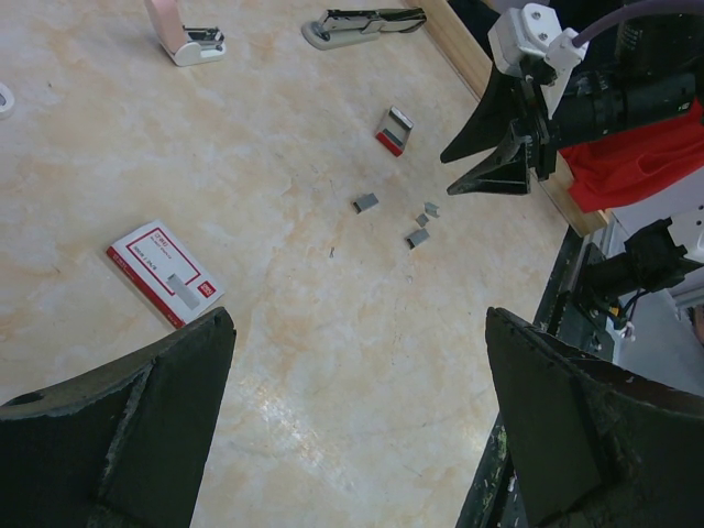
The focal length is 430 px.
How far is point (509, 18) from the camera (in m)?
0.299
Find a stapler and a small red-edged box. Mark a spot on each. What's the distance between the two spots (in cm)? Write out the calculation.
Stapler: at (338, 28), depth ≈ 52.4 cm
Small red-edged box: at (394, 129), depth ≈ 54.2 cm
Offset in the image plane ≈ 13.9 cm
Depth offset = 54.2 − 52.4 = 1.8 cm
Distance = √(offset in the image plane² + depth offset²) = √(13.9² + 1.8²) = 14.0 cm
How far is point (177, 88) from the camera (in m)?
0.361
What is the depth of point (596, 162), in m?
0.704
